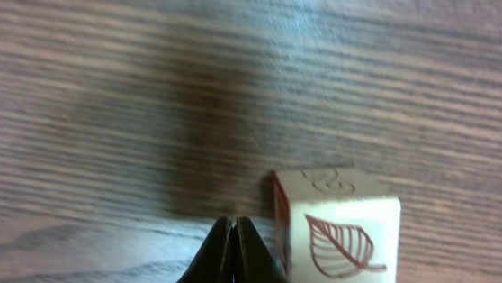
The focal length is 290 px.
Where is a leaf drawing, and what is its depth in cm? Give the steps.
Location: (341, 242)
Edge pixels: (311, 248), (370, 239)
Size in pixels = √((370 - 311)² + (248 - 239)²) = 60 px
Actual size ≈ 1.7 cm
Distance from the camera = focal length × actual size / size in pixels = 290 × 1.7 / 60 = 8.2 cm
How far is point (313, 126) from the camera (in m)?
0.105
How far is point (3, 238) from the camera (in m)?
0.110
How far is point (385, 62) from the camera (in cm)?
10.2
